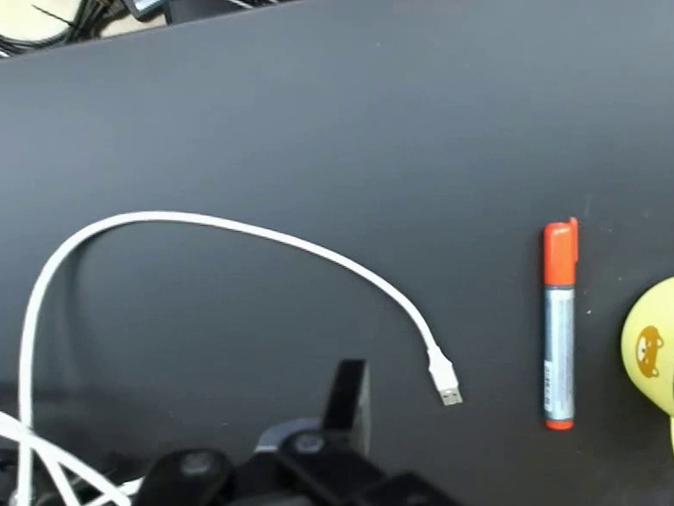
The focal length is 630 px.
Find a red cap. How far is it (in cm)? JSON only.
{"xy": [560, 234], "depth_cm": 37.4}
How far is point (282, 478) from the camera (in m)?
0.112
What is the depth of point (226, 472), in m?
0.106
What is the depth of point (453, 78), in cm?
36.2
